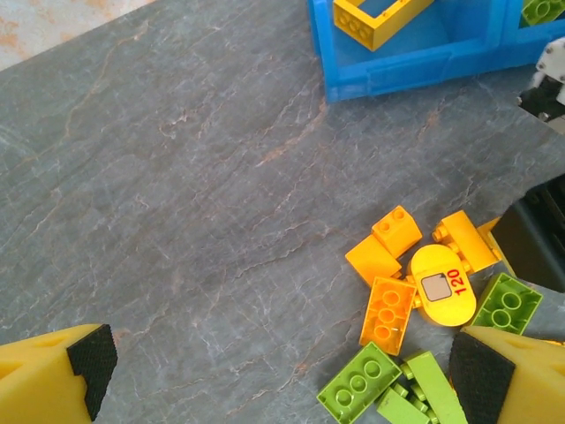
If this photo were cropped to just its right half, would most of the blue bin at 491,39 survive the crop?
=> yes
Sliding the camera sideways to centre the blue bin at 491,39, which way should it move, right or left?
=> right
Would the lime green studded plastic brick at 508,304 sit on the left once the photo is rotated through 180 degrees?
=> yes
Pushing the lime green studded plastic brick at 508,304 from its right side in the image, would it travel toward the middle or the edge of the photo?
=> the middle
